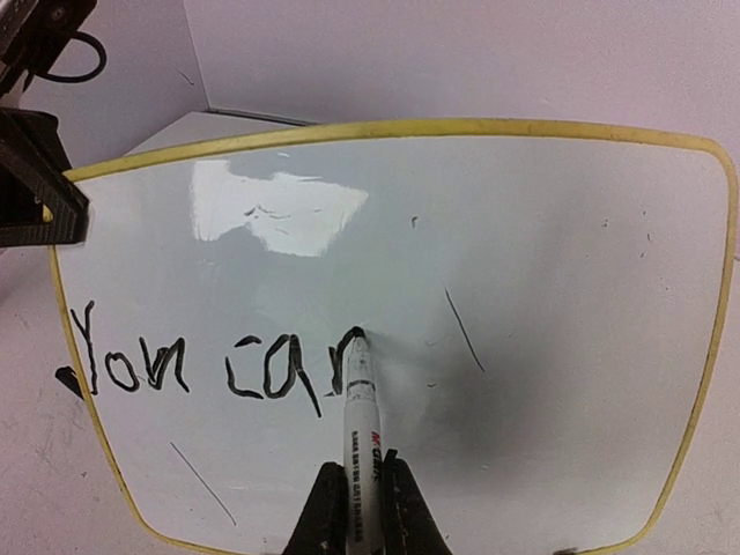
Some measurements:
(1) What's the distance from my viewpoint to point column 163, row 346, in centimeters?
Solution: 14.0 cm
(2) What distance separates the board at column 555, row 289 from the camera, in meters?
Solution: 0.120 m
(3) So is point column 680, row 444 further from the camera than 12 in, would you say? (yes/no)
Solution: No
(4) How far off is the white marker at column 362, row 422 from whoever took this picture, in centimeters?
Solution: 9.9 cm
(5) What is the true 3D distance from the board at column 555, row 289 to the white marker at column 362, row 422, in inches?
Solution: 2.9 in
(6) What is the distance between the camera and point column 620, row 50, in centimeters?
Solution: 31.1 cm
